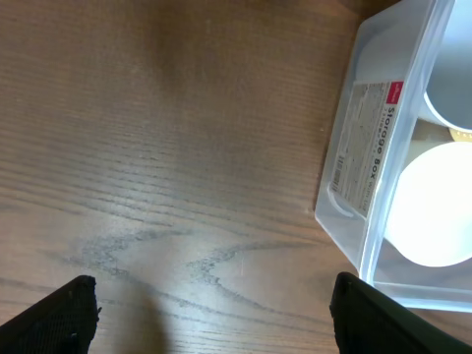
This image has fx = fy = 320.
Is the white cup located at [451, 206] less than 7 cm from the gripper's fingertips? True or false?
False.

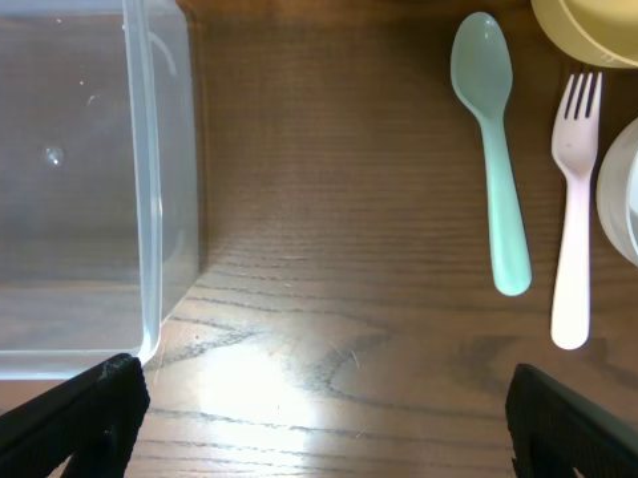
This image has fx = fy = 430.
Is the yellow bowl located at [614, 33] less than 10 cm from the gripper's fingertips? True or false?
False.

